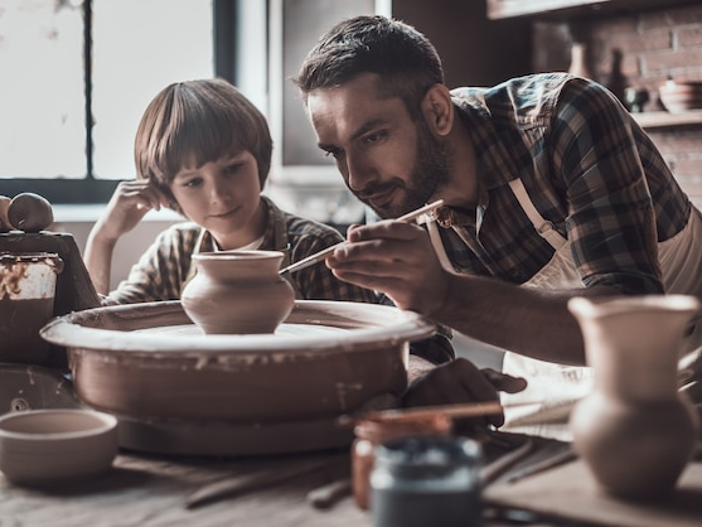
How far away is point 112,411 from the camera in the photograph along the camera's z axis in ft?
4.66

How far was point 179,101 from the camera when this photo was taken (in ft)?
8.71

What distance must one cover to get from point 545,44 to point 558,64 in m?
0.13

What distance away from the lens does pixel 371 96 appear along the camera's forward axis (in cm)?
209

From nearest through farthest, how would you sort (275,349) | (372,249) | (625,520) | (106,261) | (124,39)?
(625,520)
(275,349)
(372,249)
(106,261)
(124,39)

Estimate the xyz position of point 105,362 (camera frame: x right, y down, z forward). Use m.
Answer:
(-0.37, 0.15, 1.40)

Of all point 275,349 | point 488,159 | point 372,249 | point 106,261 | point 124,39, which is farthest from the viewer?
point 124,39

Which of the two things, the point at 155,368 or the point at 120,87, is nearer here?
the point at 155,368

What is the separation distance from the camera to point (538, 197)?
6.84 ft

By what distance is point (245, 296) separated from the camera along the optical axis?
153 cm

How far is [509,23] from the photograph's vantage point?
4.54 meters

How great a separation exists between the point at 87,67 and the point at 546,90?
2335mm

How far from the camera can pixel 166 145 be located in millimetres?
2636

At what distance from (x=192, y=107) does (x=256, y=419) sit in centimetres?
147

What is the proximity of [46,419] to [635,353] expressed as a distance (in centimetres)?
84

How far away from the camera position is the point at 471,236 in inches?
89.2

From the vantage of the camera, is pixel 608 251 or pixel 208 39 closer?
pixel 608 251

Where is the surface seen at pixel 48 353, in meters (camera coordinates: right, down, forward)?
(-0.56, 0.17, 1.71)

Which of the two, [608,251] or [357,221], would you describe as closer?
[608,251]

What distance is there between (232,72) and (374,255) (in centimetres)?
289

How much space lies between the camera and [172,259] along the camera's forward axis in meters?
2.79

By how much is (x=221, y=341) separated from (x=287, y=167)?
274cm

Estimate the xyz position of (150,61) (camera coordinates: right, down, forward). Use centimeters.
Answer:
(-86, -87, 399)
